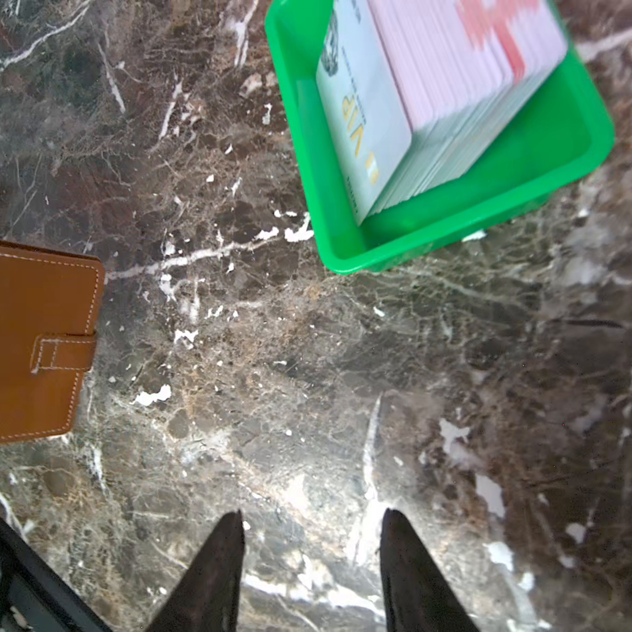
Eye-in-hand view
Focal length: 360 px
From the green tray @ (556,141), the jaws are off to the left as seen in the photo.
Gripper direction (vertical, image) to get away from the green tray @ (556,141): down.
